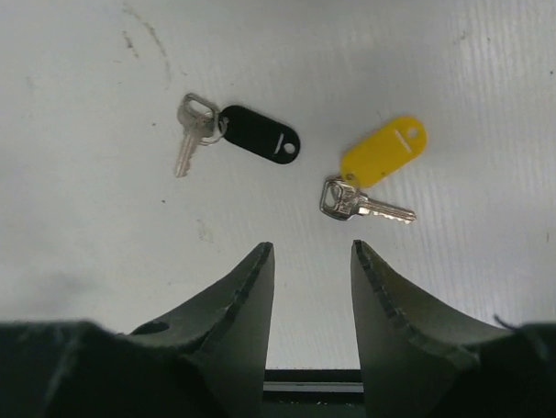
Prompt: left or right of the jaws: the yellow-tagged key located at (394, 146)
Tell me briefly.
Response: Right for the yellow-tagged key located at (394, 146).

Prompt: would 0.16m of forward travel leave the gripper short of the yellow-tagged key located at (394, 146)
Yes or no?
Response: no

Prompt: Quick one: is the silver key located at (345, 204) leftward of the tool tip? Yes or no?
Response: no

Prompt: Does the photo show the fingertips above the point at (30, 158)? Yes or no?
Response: No.

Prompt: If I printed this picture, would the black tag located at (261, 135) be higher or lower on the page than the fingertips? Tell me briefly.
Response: The black tag located at (261, 135) is higher in the picture.

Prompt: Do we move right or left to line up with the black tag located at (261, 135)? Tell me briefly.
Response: Confirmed: left.

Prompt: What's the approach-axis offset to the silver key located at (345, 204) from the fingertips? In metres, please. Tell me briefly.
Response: Around 0.06m forward.

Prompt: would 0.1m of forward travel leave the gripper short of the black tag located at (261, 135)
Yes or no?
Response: no

